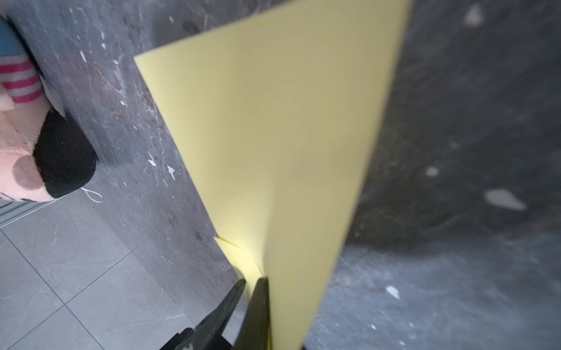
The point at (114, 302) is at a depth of 0.584 m.
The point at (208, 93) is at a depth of 0.083 m.
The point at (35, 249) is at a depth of 0.555 m.
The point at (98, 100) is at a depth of 0.151 m.
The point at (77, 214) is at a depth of 0.627 m.
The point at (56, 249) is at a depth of 0.575 m.
